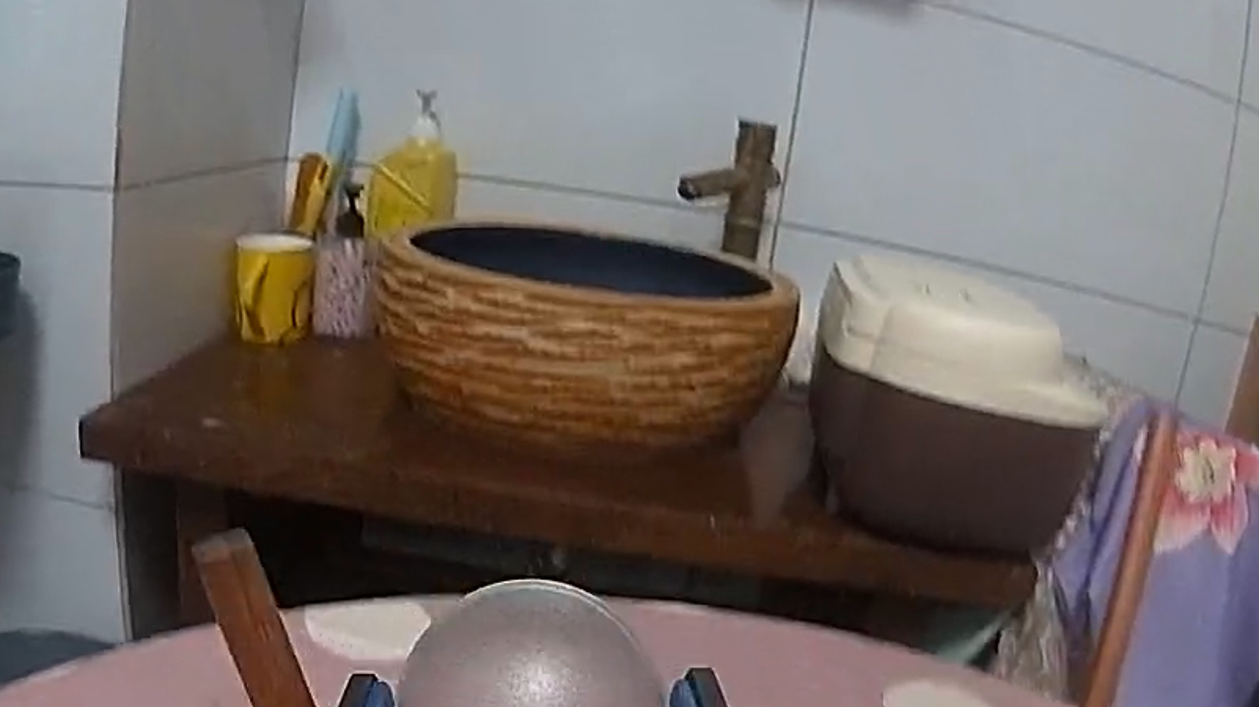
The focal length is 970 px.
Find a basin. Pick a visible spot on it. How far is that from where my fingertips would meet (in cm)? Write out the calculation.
Where the fingertips would meet: at (533, 704), depth ≈ 13.1 cm
Basin: at (527, 330), depth ≈ 71.1 cm
Ahead = object depth - fingertip depth = 71.1 - 13.1 = 58.0 cm
Right of the fingertips ≈ -0.5 cm
Down from the fingertips ≈ -12.5 cm
Straight-line distance = sqrt(ahead^2 + right^2 + down^2) = sqrt(58.0^2 + (-0.5)^2 + (-12.5)^2) = 59.3 cm
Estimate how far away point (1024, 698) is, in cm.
50.3
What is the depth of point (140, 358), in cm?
83.8
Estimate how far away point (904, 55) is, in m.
0.991
